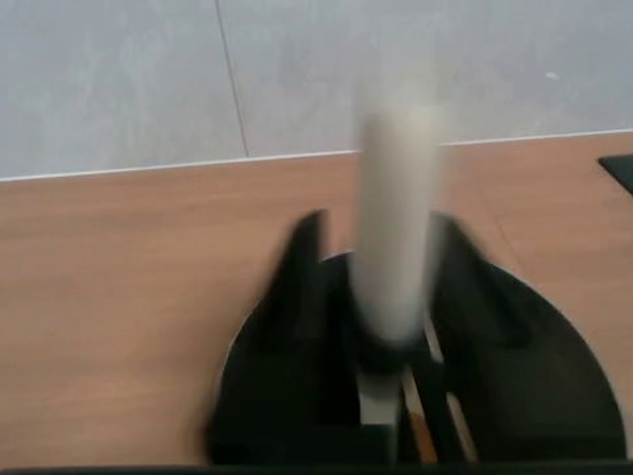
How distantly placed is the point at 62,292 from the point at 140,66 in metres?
0.310

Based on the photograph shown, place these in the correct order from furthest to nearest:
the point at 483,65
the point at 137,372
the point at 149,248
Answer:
the point at 483,65, the point at 149,248, the point at 137,372

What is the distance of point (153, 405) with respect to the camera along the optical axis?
354mm

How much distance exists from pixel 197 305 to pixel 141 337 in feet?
0.187

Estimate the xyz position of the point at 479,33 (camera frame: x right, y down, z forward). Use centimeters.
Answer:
(22.6, -28.3, 58.1)

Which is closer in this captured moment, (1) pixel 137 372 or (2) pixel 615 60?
(1) pixel 137 372

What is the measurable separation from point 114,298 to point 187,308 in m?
0.079

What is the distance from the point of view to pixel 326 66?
597mm

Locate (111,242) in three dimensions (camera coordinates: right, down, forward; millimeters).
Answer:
(-237, 5, 509)

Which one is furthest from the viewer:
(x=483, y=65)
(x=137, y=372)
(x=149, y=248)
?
(x=483, y=65)

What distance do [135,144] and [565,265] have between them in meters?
0.605

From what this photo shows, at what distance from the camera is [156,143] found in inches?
25.74

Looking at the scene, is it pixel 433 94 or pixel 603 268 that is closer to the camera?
pixel 603 268

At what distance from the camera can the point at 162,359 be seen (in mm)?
386

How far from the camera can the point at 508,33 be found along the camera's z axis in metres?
0.584

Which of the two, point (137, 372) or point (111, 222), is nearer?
point (137, 372)

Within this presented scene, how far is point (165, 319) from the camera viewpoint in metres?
0.421

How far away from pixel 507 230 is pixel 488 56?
26.8 cm

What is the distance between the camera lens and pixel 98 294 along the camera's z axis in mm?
447

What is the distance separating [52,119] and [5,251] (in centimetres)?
21.6

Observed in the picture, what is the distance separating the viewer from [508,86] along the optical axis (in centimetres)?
63.6

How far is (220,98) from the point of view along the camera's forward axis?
0.617 meters

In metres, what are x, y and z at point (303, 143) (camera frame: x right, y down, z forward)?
(-0.019, -0.146, 0.670)
